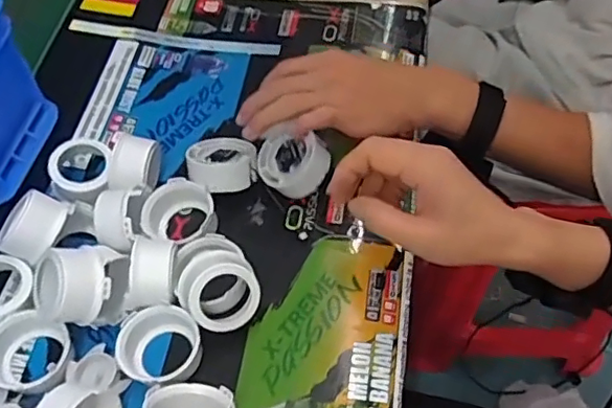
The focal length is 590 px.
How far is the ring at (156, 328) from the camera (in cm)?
40.3
